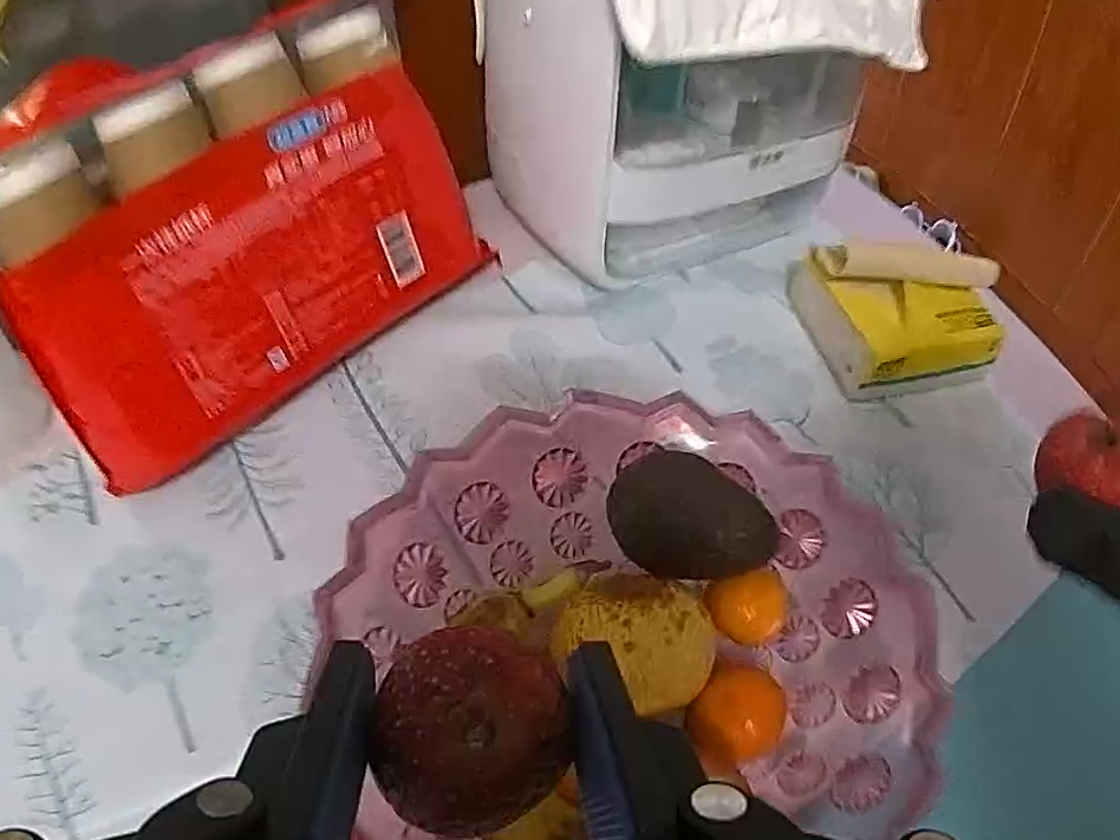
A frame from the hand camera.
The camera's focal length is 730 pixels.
1. Tell me if the avocado at column 683, row 519 is wider than 99mm.
No.
2. What distance is the white appliance at column 683, row 2 from the camera at? Use millimeters.
Approx. 289mm.
3. Find which of the yellow tissue pack at column 886, row 338 and the avocado at column 683, row 519 lies farther from the camera.
The yellow tissue pack.
